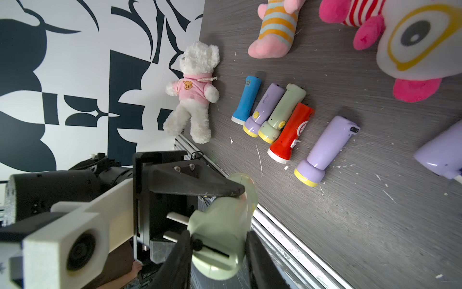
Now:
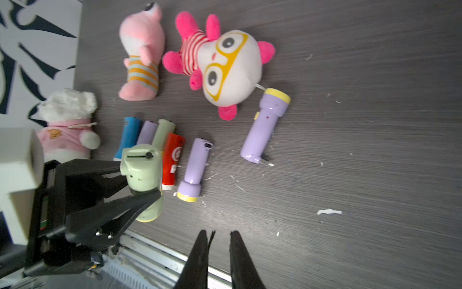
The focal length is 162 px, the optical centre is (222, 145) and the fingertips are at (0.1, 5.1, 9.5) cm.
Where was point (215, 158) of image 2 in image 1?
[356, 146]
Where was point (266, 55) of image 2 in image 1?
out of view
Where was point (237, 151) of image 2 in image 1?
[402, 147]
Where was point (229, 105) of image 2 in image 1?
[427, 80]
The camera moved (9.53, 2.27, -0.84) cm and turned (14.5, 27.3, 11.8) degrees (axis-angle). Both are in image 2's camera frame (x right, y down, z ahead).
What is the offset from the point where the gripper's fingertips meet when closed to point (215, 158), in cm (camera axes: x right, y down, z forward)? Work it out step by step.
Same point in image 1: (356, 146)
Lens distortion: small
Without the rotation = (356, 146) rotated by (-14.5, -27.3, -11.8) degrees = (260, 168)
Parallax in x = 260 - 215 = 45 px
Pixels from centre = 260 - 222 = 38 px
Depth = (focal length · move right - pixels from centre · move ahead) / parallax = (162 · 9.53 - 38 · (-0.84)) / 45 = (1543.86 - (-31.92)) / 45 = 1575.78 / 45 = 35.0 cm
Right of the camera ≈ -1.5 cm
Down from the camera ≈ 2.6 cm
From the fingertips = (right, down, depth) - fingertips = (-1.5, 2.6, 35.0) - (0.1, 5.1, 9.5) = (-1.6, -2.5, 25.5) cm
Would the fingertips close on that exact spot? no
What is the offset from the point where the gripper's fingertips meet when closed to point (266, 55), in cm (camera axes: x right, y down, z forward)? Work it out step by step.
Same point in image 1: out of view, so can't triangulate
Estimated depth ≈ 26.9 cm
Right of the camera ≈ 7.3 cm
Down from the camera ≈ -14.0 cm
From the fingertips = (right, down, depth) - fingertips = (7.3, -14.0, 26.9) - (0.1, 5.1, 9.5) = (7.2, -19.1, 17.4) cm
Would the fingertips close on that exact spot? no
